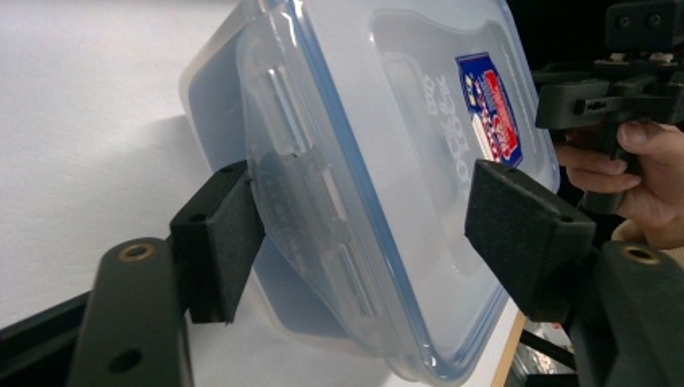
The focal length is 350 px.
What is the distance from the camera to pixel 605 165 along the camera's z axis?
0.25m

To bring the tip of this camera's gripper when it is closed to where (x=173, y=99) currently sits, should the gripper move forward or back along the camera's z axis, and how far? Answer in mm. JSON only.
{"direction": "forward", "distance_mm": 34}

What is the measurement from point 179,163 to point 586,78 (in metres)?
0.27

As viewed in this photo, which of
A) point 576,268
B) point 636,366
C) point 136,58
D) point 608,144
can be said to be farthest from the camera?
point 608,144

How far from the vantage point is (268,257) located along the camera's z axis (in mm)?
114

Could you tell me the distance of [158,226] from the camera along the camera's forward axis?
0.12 meters

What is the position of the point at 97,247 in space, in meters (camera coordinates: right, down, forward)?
(-0.077, 0.017, 0.109)

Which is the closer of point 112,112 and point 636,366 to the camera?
point 636,366

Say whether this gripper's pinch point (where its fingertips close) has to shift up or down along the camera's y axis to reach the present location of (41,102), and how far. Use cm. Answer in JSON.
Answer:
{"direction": "up", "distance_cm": 2.5}

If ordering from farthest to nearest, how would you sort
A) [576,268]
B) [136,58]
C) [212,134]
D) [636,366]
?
[136,58], [212,134], [576,268], [636,366]

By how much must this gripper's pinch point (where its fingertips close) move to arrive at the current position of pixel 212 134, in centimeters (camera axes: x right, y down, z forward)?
(-4.5, -1.4, 0.0)

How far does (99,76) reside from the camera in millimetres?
127

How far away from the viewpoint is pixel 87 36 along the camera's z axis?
0.423 ft

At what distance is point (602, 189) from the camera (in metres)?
0.26

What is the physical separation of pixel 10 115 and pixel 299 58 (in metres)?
0.10

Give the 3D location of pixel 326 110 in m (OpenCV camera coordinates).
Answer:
(-0.003, -0.019, 0.079)

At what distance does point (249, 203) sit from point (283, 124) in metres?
0.03

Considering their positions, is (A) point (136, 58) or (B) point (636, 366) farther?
(A) point (136, 58)

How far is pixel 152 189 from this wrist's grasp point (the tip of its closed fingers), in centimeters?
7.5

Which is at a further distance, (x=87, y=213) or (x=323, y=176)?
(x=87, y=213)

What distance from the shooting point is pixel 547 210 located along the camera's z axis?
74 mm

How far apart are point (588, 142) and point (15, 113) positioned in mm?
327

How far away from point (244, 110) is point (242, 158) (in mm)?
18

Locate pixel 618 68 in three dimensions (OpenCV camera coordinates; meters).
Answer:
(0.190, -0.086, 0.239)

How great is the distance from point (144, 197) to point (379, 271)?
0.09 m

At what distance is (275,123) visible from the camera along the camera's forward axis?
8.1 centimetres

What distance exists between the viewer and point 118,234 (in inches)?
4.48
